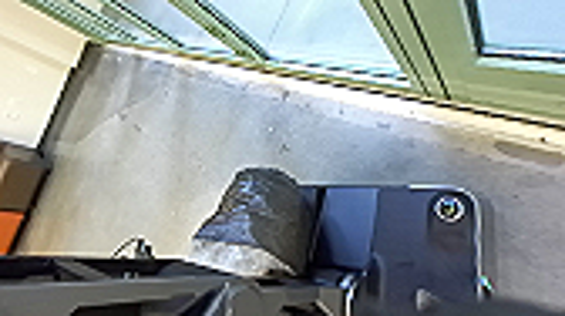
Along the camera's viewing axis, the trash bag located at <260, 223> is 71.1cm out.
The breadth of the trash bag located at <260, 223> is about 23.9cm.
